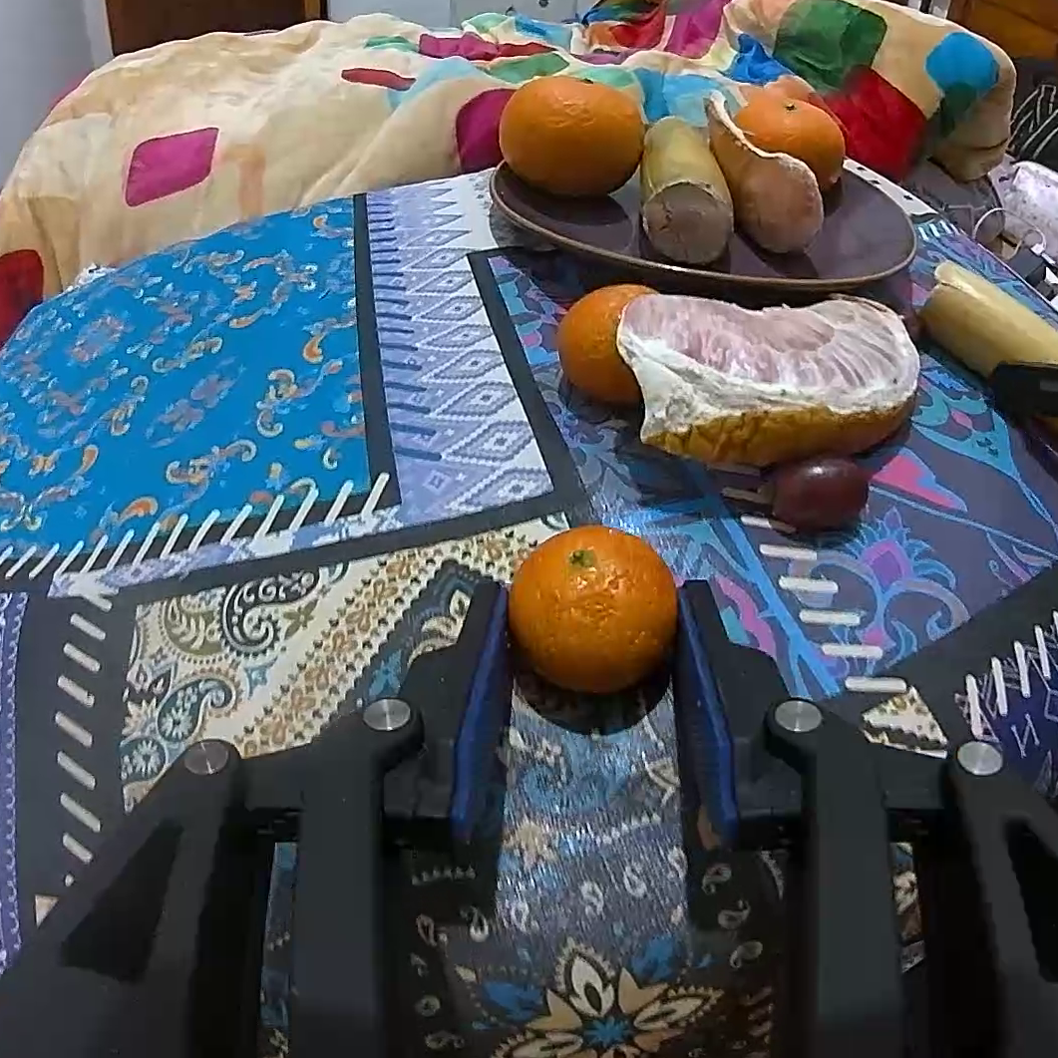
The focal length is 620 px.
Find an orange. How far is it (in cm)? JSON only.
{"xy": [590, 609], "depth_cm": 10.3}
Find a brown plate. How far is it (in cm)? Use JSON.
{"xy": [862, 244], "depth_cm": 25.1}
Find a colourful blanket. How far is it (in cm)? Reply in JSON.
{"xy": [180, 141], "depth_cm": 41.1}
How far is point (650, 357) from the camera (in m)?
0.147
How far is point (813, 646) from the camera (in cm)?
12.7
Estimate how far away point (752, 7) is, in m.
0.680
